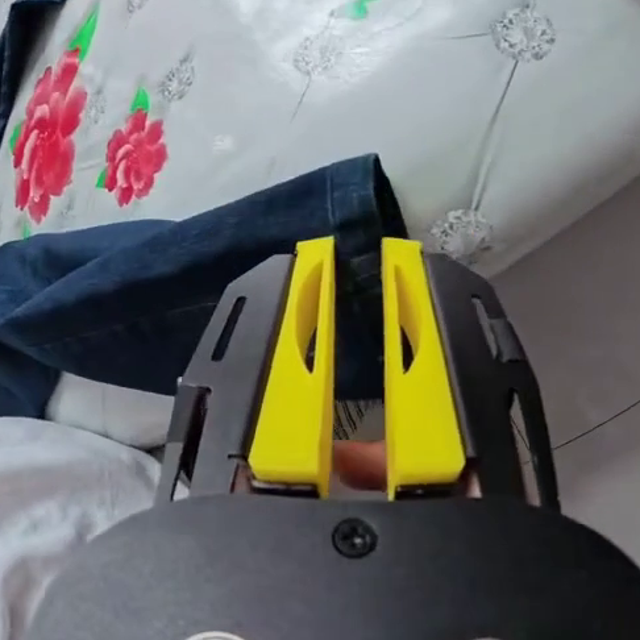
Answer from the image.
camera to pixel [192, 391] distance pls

~79 mm

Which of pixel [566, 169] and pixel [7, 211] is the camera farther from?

pixel [7, 211]

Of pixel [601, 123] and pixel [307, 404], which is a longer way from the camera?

pixel [601, 123]

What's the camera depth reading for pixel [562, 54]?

~130 mm

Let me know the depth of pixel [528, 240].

~179 mm

